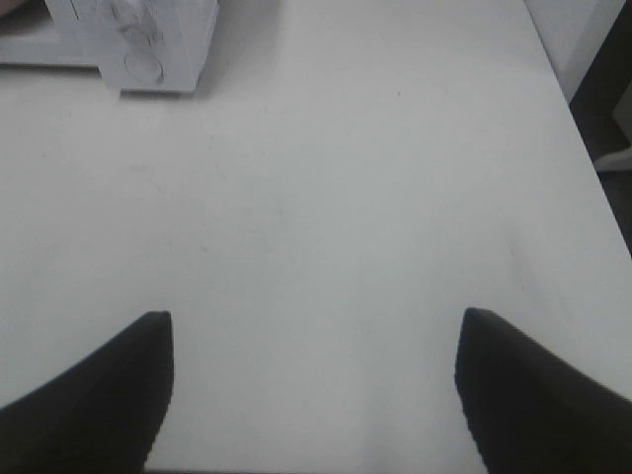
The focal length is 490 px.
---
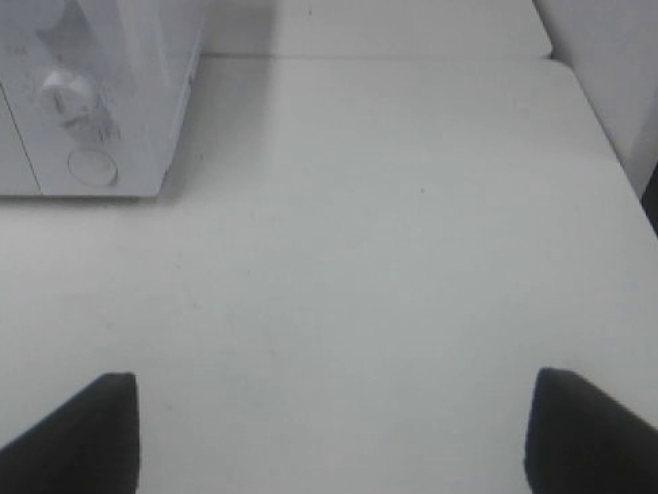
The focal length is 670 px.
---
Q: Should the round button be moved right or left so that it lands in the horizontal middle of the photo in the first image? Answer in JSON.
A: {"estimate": "right"}
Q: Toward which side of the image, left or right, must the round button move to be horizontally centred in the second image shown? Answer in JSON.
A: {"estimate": "right"}
